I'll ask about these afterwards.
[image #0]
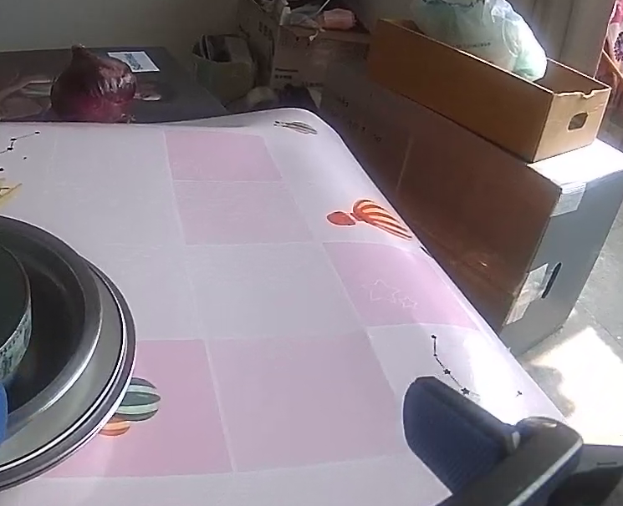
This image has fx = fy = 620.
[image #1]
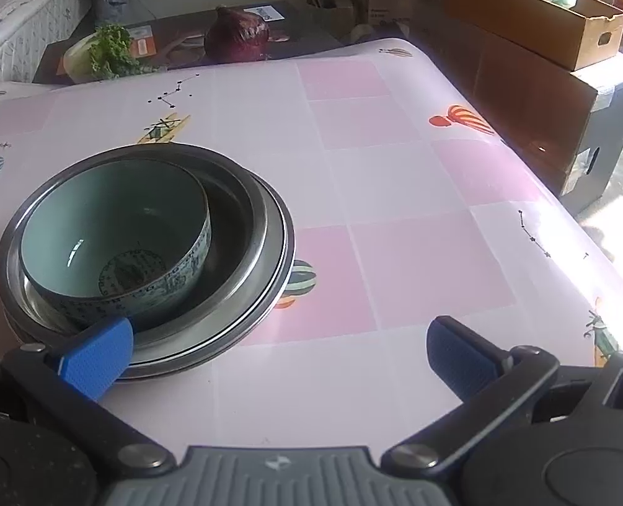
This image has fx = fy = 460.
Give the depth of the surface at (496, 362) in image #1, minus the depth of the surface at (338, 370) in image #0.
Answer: -27.6 cm
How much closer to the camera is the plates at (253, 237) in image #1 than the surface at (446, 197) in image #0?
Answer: 84.6 cm
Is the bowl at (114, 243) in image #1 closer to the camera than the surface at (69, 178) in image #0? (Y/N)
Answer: Y
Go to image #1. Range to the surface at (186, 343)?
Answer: about 22.8 cm
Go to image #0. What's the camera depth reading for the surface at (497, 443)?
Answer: about 9.6 cm
